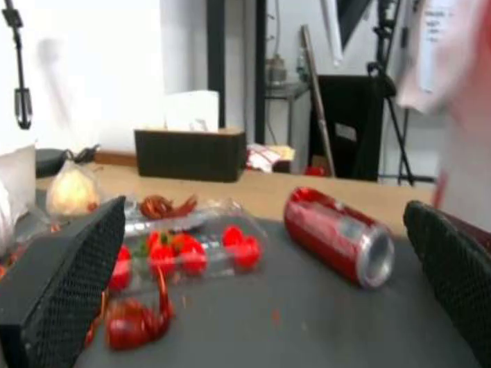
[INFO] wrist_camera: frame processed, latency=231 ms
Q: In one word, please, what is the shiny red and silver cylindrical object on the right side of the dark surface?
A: Can
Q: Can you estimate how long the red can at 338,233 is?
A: 14.7 centimeters
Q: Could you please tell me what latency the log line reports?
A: The log line reports a latency of 231 ms.
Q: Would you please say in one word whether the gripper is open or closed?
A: Open
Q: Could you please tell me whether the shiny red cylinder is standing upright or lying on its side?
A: It is lying on its side.
